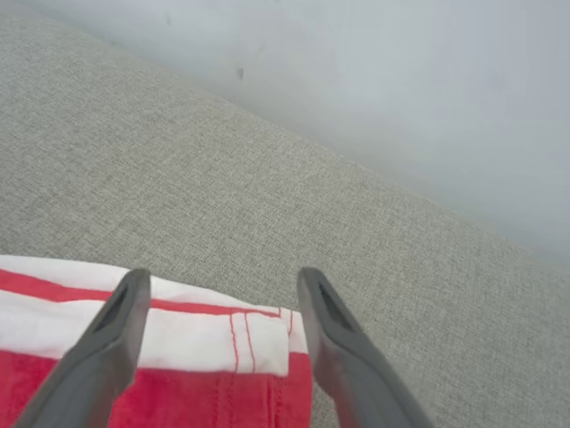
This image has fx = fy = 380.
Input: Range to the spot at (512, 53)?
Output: 0.278 m
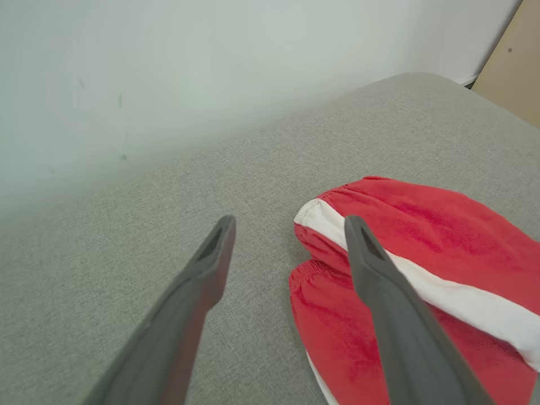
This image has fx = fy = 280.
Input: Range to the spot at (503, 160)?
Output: 0.330 m
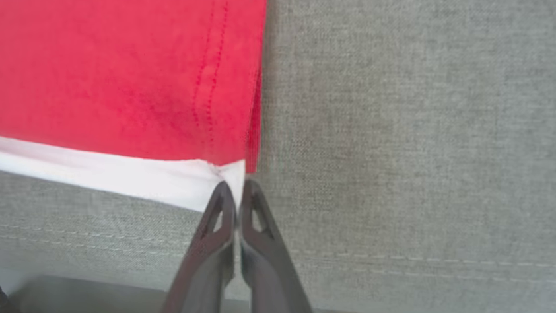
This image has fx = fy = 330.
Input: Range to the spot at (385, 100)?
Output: 0.124 m
